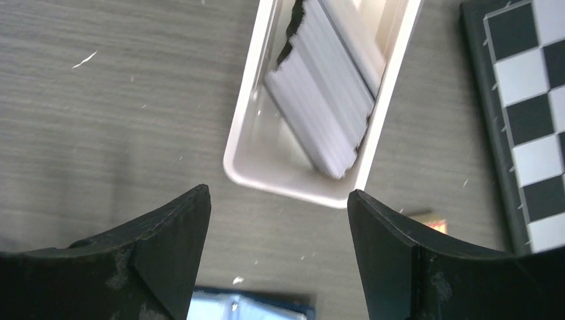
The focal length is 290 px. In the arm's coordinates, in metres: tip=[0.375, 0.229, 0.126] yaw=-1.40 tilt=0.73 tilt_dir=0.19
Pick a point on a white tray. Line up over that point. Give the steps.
White tray: pixel (267, 166)
Where the gripper would land: (282, 162)
Error right in the image ≈ -0.012 m
Error up in the image ≈ -0.001 m
Image right, in the arm's axes = (cos(yaw), sin(yaw)) = (cos(-1.40), sin(-1.40)) = (0.170, -0.985)
Image up, in the arm's axes = (-sin(yaw), cos(yaw)) = (0.985, 0.170)
Move = error right × image right + error up × image up = -0.012 × (0.170, -0.985) + (-0.001) × (0.985, 0.170) = (-0.003, 0.012) m
Target = tip + move = (0.375, 0.229) + (-0.003, 0.012) = (0.372, 0.241) m
Distance to move = √((-0.003)² + 0.012²) = 0.012 m
Lined up to begin with (within 0.02 m)? 0.012 < 0.02, so yes
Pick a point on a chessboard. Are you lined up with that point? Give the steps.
Chessboard: pixel (514, 29)
Where the gripper would land: (282, 162)
Error right in the image ≈ 0.178 m
Error up in the image ≈ 0.106 m
Image right, in the arm's axes = (cos(yaw), sin(yaw)) = (cos(-1.40), sin(-1.40)) = (0.170, -0.985)
Image up, in the arm's axes = (-sin(yaw), cos(yaw)) = (0.985, 0.170)
Move = error right × image right + error up × image up = 0.178 × (0.170, -0.985) + 0.106 × (0.985, 0.170) = (0.135, -0.157) m
Target = tip + move = (0.375, 0.229) + (0.135, -0.157) = (0.510, 0.072) m
Distance to move = √(0.135² + (-0.157)²) = 0.207 m
Lined up (within 0.02 m)? 0.207 ≥ 0.02, so no
